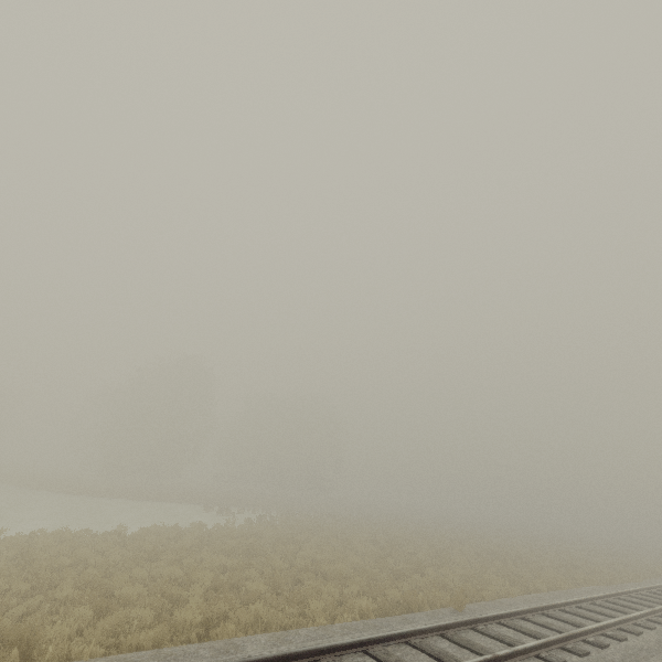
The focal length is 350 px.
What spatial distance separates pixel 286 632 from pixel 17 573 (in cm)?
843

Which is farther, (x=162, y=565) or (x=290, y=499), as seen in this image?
(x=290, y=499)

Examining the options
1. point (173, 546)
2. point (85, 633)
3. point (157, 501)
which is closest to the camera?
point (85, 633)

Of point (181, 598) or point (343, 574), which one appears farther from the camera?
point (343, 574)

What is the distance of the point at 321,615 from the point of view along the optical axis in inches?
362

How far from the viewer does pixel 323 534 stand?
75.9ft

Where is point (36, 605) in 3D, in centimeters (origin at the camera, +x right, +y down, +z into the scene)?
(-713, 673, 826)

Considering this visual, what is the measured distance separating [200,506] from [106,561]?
1058 inches

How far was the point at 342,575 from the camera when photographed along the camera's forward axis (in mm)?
13591

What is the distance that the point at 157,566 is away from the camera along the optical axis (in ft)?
40.3

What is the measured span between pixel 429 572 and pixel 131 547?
41.3 ft

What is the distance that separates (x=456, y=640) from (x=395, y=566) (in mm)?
9628

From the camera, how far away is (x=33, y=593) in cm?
904

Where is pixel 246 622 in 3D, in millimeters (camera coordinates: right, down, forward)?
(-2072, 7227, 8394)

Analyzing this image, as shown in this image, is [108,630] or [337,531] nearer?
[108,630]

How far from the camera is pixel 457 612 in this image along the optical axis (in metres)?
10.5

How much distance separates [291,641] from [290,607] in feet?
8.67

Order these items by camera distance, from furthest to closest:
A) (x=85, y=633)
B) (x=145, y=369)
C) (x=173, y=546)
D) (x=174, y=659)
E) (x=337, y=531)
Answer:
(x=145, y=369) > (x=337, y=531) > (x=173, y=546) > (x=85, y=633) > (x=174, y=659)

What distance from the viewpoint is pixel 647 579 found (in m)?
21.0

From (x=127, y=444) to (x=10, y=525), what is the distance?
92.0 feet

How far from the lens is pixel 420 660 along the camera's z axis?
6904 mm
